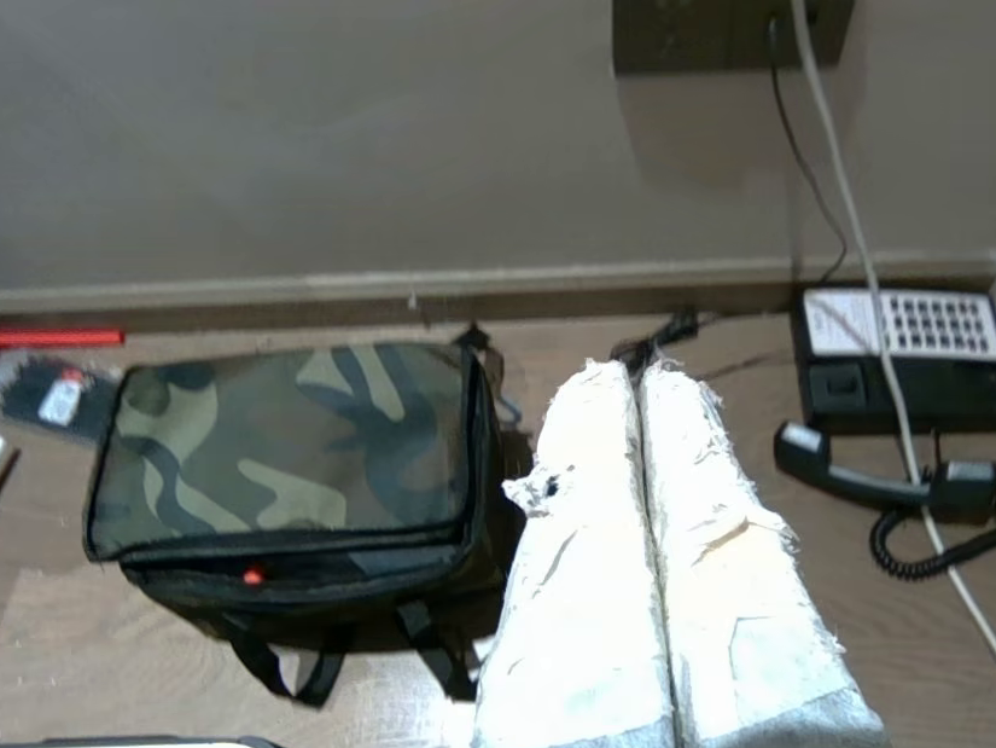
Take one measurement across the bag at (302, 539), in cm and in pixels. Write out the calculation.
Actual span ≈ 32.9 cm
Endpoints: (293, 351), (310, 705)
Apparent span = √((310 - 293)² + (705 - 351)²) = 354 px
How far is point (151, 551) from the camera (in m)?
0.618
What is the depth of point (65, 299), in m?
0.892
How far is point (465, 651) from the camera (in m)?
0.743
